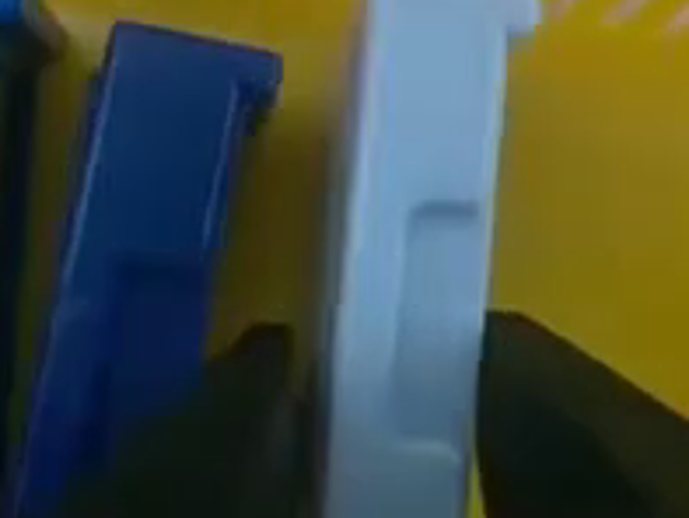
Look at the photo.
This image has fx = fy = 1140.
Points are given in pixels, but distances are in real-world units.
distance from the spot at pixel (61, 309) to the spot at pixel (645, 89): 77 millimeters
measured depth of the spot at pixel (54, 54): 122 millimeters
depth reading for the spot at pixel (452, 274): 98 millimeters
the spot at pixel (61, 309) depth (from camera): 97 millimeters
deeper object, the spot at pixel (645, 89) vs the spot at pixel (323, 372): the spot at pixel (645, 89)
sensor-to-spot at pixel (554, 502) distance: 86 millimeters
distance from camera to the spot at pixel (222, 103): 99 millimeters
